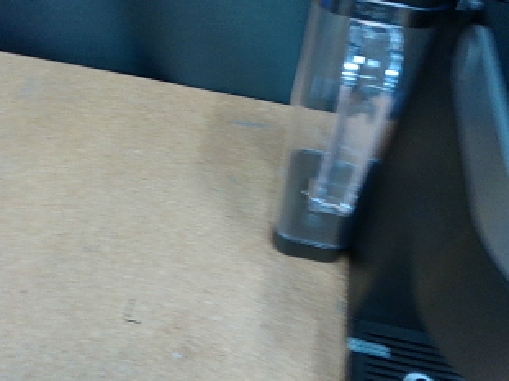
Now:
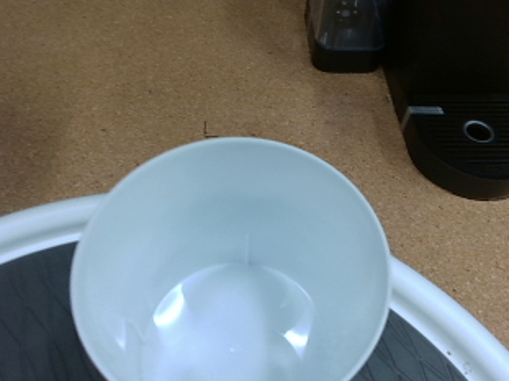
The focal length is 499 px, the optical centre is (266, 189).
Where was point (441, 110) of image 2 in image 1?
[386, 351]
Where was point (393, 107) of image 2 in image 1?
[344, 317]
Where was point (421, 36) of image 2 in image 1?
[371, 273]
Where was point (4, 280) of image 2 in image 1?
out of view
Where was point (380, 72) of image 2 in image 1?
[342, 266]
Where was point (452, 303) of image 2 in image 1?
out of view
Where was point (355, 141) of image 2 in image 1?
[287, 358]
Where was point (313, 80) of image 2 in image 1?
[265, 263]
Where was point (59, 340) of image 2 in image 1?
out of view
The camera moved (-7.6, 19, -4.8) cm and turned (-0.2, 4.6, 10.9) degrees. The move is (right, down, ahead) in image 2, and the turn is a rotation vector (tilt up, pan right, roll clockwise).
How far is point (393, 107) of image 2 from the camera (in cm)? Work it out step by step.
Match in image 1: (344, 317)
Lens distortion: small
With the camera's turn undone = (344, 317) rotated by (0.2, -4.6, -10.9) degrees = (326, 301)
Parallax in y = 301 - 107 = 194 px
Pixels from centre = 301 - 189 = 112 px
Depth = (focal length * move down - pixels from centre * move ahead) / parallax = (499 * 19 - 112 * (-4.8)) / 194 = (9481 - (-537.6)) / 194 = 10018.6 / 194 = 51.6 cm
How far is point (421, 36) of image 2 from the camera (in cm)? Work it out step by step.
Match in image 1: (371, 273)
Lens distortion: small
With the camera's turn undone = (371, 273) rotated by (0.2, -4.6, -10.9) degrees = (343, 253)
Parallax in y = 253 - 36 = 217 px
Pixels from centre = 253 - 189 = 64 px
Depth = (focal length * move down - pixels from centre * move ahead) / parallax = (499 * 19 - 64 * (-4.8)) / 217 = (9481 - (-307.2)) / 217 = 9788.2 / 217 = 45.1 cm
